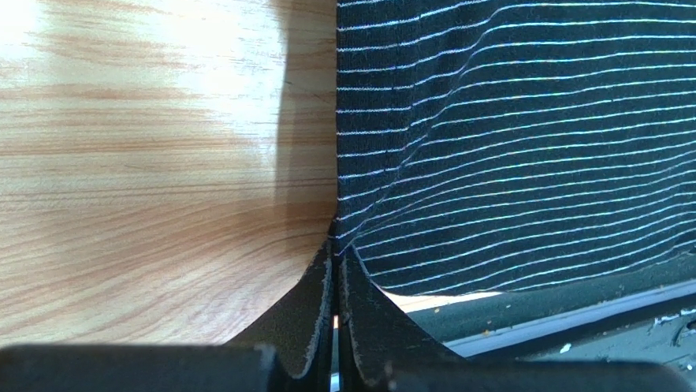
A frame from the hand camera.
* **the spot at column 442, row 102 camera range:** 14.9 cm
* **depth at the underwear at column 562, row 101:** 17.1 cm
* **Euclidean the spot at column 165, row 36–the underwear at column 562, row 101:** 12.8 cm
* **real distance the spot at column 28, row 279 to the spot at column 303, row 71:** 8.1 cm
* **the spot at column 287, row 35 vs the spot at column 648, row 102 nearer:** the spot at column 287, row 35
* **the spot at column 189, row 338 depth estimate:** 14.4 cm
